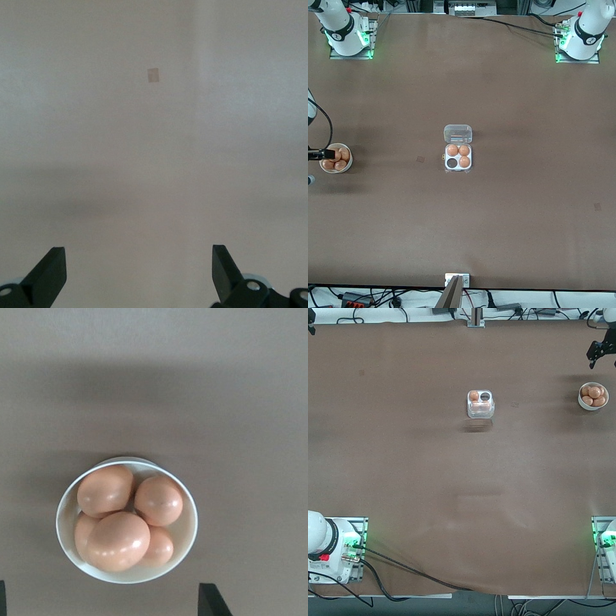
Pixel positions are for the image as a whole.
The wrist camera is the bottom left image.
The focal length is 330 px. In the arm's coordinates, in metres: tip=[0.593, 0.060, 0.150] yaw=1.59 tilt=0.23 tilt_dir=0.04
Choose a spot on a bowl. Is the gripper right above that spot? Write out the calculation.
Bowl: pixel (134, 577)
Going straight down, the gripper lands at: (111, 502)
Offset right in the picture: about 0.018 m
Offset up in the picture: about -0.079 m
Picture right, in the arm's axes = (cos(yaw), sin(yaw)) = (cos(1.59), sin(1.59)) = (-0.019, 1.000)
Picture up, in the arm's axes = (-sin(yaw), cos(yaw)) = (-1.000, -0.019)
Move = offset right * picture right + offset up * picture up = 0.018 * (-0.019, 1.000) + (-0.079) * (-1.000, -0.019) = (0.079, 0.020) m
New position = tip + move = (0.593, 0.060) + (0.079, 0.020) = (0.672, 0.080) m
Distance to move = sqrt(0.079^2 + 0.020^2) = 0.081 m
Lined up (within 0.02 m)? 0.081 >= 0.02, so no
